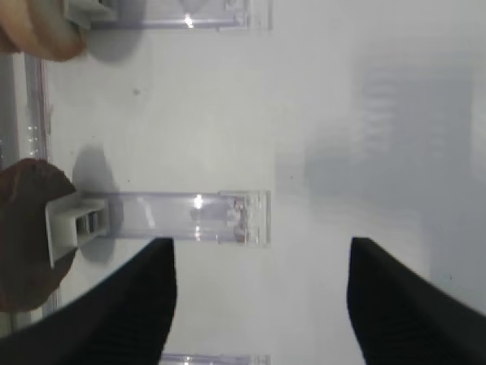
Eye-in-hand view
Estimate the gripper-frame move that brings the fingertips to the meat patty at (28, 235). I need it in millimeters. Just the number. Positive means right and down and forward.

(-141, 51, 111)

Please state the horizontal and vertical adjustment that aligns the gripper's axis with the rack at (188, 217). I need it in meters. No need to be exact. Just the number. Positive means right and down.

(-0.05, 0.07)

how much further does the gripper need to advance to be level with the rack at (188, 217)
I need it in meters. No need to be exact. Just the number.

0.16

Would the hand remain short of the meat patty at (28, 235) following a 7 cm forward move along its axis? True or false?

True

